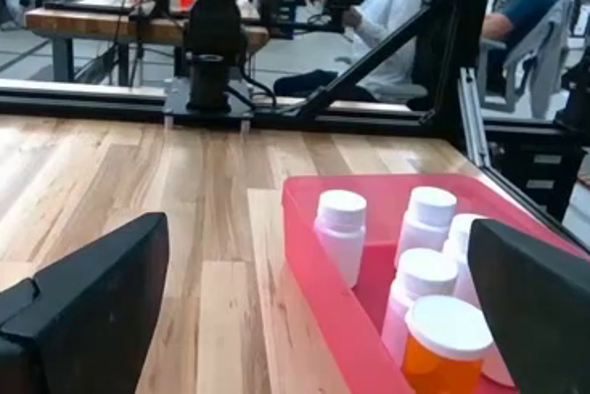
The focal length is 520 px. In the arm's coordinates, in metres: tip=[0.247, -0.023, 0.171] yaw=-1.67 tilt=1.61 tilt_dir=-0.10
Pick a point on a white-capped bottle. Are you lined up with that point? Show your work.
White-capped bottle: at (431, 203)
Going straight down, the gripper lands: below the picture
Offset right in the picture ≈ 0.112 m
Offset up in the picture ≈ 0.266 m
Picture right, in the arm's axes = (cos(yaw), sin(yaw)) = (cos(-1.67), sin(-1.67)) = (-0.099, -0.995)
Picture up, in the arm's axes = (-sin(yaw), cos(yaw)) = (0.995, -0.099)
Move = offset right · picture right + offset up · picture up = 0.112 · (-0.099, -0.995) + 0.266 · (0.995, -0.099) = (0.254, -0.138) m
New position = tip + move = (0.247, -0.023) + (0.254, -0.138) = (0.501, -0.161) m
Distance to move = √(0.254² + (-0.138)²) = 0.289 m
Lined up (within 0.02 m)? 0.289 ≥ 0.02, so no
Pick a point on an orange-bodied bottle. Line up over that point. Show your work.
Orange-bodied bottle: at (449, 333)
Going straight down, the gripper lands: below the picture
Offset right in the picture ≈ 0.089 m
Offset up in the picture ≈ 0.135 m
Picture right, in the arm's axes = (cos(yaw), sin(yaw)) = (cos(-1.67), sin(-1.67)) = (-0.099, -0.995)
Picture up, in the arm's axes = (-sin(yaw), cos(yaw)) = (0.995, -0.099)
Move = offset right · picture right + offset up · picture up = 0.089 · (-0.099, -0.995) + 0.135 · (0.995, -0.099) = (0.126, -0.102) m
New position = tip + move = (0.247, -0.023) + (0.126, -0.102) = (0.373, -0.125) m
Distance to move = √(0.126² + (-0.102)²) = 0.162 m
Lined up to begin with (within 0.02 m)? 0.162 ≥ 0.02, so no
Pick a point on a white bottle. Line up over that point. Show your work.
White bottle: at (338, 227)
Going straight down, the gripper lands: below the picture
Offset right in the picture ≈ 0.042 m
Offset up in the picture ≈ 0.254 m
Picture right, in the arm's axes = (cos(yaw), sin(yaw)) = (cos(-1.67), sin(-1.67)) = (-0.099, -0.995)
Picture up, in the arm's axes = (-sin(yaw), cos(yaw)) = (0.995, -0.099)
Move = offset right · picture right + offset up · picture up = 0.042 · (-0.099, -0.995) + 0.254 · (0.995, -0.099) = (0.249, -0.067) m
New position = tip + move = (0.247, -0.023) + (0.249, -0.067) = (0.496, -0.090) m
Distance to move = √(0.249² + (-0.067)²) = 0.258 m
Lined up to begin with (within 0.02 m)? 0.258 ≥ 0.02, so no
